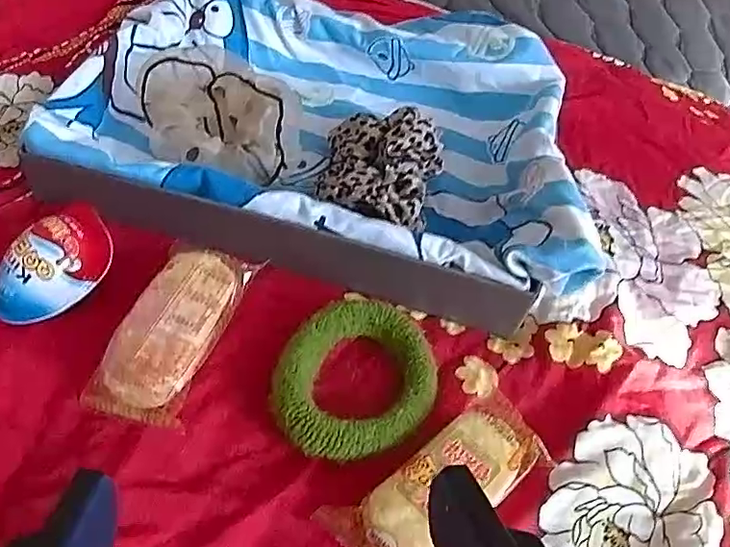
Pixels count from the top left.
If someone viewed this photo upside down, would the leopard scrunchie located at (380, 162) look lower than the blue egg-shaped toy to them? Yes
A point one quarter of the way from the blue egg-shaped toy toward the leopard scrunchie located at (380, 162) lies on which side of the blue egg-shaped toy, left or right? Right
If the picture stays fixed, which way must the frame move to put the cream scrunchie located at (216, 114) in the centre, right or left? Left
Suppose the blue egg-shaped toy and the orange snack pack located at (173, 340) swapped positions. From the camera's view, which side of the orange snack pack located at (173, 340) would the blue egg-shaped toy sit on, right or left? Right
Would a person facing the camera see the orange snack pack located at (173, 340) to the right of the yellow snack pack located at (405, 505)? Yes
